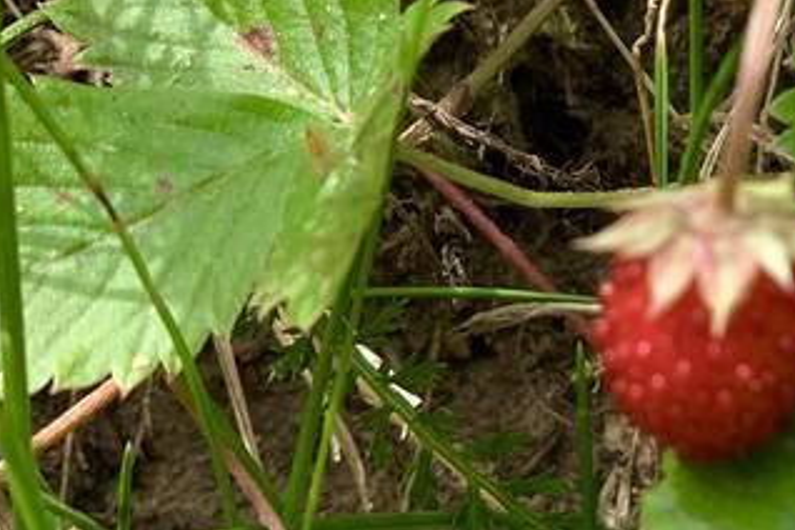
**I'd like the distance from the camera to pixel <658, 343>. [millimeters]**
176mm

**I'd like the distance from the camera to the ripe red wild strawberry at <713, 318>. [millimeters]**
175mm

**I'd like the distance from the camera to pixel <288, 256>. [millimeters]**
204mm

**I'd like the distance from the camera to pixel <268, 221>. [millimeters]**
209mm

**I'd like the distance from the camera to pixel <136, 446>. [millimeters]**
244mm

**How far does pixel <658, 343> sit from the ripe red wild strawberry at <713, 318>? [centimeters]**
0.3cm

